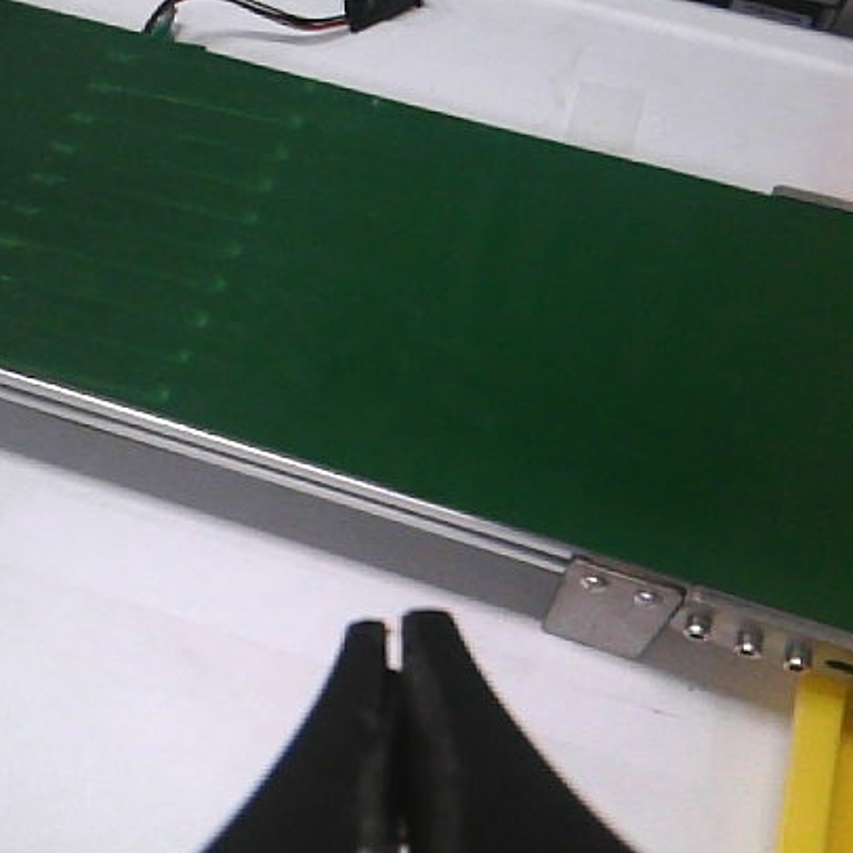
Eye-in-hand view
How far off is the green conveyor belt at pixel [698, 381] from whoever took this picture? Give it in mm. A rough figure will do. 327 mm
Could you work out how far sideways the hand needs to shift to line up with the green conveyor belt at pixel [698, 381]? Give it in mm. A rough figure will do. right by 93 mm
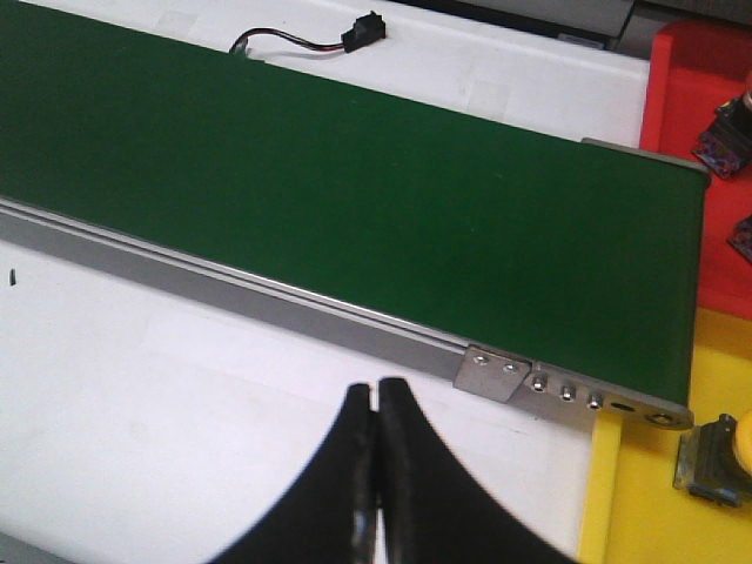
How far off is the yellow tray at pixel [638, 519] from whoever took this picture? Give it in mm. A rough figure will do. 322 mm
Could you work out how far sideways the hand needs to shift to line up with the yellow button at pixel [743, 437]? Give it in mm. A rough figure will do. right by 168 mm
